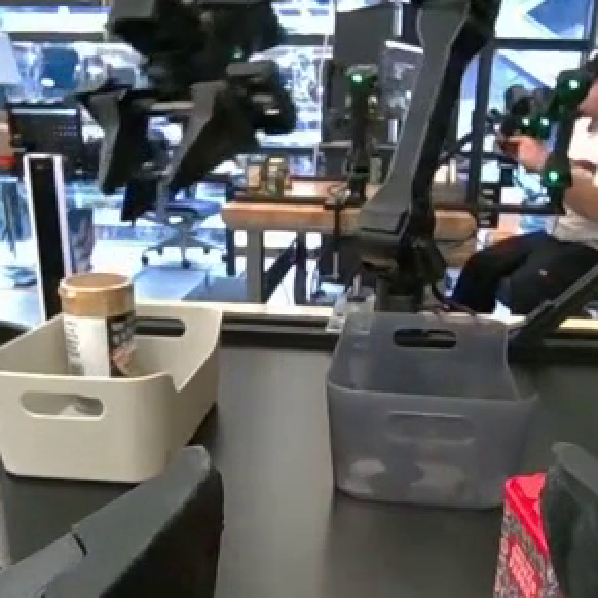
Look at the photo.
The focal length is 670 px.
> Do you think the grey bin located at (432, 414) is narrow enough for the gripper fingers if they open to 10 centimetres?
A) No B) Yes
A) No
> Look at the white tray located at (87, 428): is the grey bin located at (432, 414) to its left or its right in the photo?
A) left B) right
B) right
